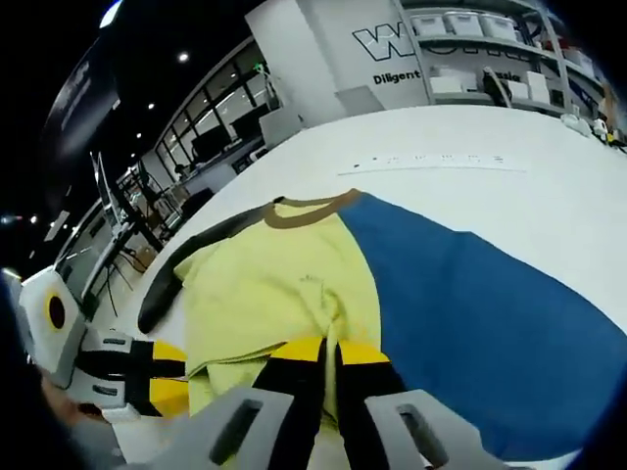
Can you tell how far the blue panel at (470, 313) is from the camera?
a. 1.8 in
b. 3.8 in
b. 3.8 in

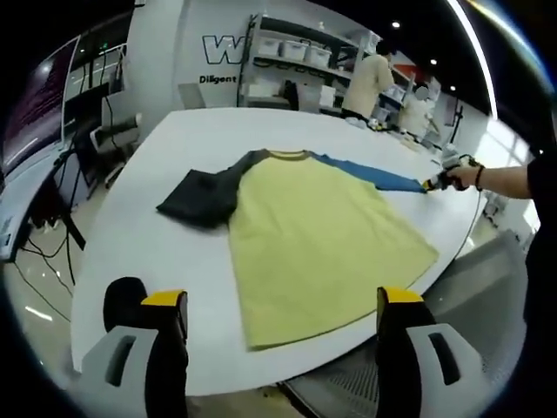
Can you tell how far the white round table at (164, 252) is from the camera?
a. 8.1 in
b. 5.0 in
a. 8.1 in

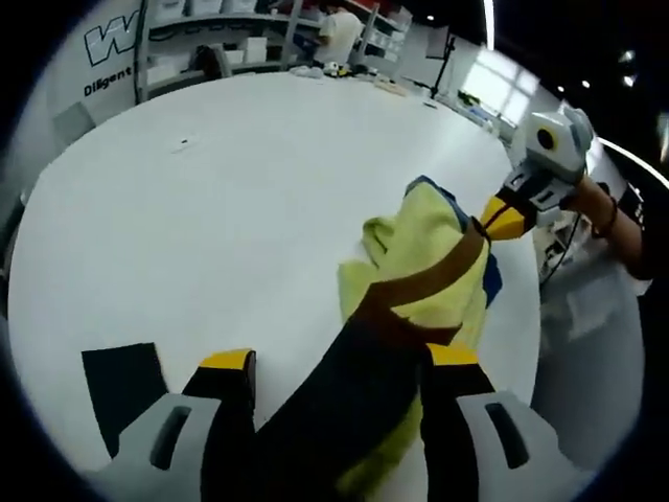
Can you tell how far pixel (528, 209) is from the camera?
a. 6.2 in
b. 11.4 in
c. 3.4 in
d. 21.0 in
a. 6.2 in

